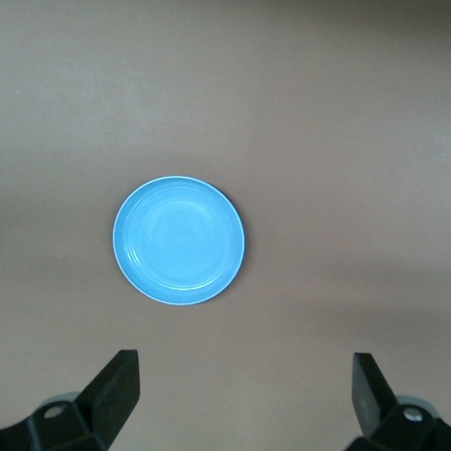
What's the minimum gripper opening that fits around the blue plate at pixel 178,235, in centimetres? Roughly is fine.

About 20 centimetres.

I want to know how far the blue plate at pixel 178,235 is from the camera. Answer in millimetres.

About 563 millimetres.

